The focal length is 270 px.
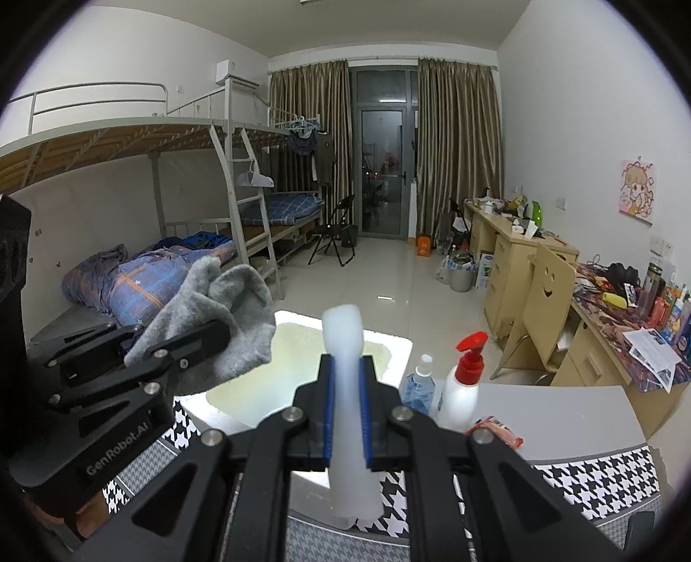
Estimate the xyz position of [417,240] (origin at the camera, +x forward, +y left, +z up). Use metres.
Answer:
(3.285, -0.918, 0.700)

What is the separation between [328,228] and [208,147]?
1714 mm

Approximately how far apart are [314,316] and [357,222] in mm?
2276

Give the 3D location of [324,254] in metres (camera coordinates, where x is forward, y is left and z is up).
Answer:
(3.255, 0.267, 0.496)

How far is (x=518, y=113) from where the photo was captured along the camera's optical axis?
6.532 ft

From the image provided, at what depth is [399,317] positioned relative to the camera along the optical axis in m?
2.000

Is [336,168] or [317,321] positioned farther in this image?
[336,168]

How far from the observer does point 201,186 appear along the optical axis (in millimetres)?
2437

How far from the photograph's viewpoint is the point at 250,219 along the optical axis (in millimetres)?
2908

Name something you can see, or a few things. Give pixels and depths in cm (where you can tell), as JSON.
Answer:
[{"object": "white foam box", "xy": [389, 342], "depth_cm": 27.7}, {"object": "white translucent soft strip", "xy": [346, 346], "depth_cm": 12.7}, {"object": "red-pump white bottle", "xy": [462, 385], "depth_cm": 23.4}, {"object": "red packet", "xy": [505, 433]}, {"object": "small clear bottle", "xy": [417, 385]}, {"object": "houndstooth mat", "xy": [605, 476]}]

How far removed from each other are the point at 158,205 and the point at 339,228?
79.06 inches

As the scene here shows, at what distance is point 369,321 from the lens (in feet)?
6.397

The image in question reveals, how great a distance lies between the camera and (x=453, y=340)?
1724mm

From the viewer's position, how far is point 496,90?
2335mm

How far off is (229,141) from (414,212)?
8.964 ft

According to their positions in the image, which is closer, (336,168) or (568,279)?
(568,279)

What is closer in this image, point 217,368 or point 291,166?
point 217,368

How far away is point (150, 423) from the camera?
75mm
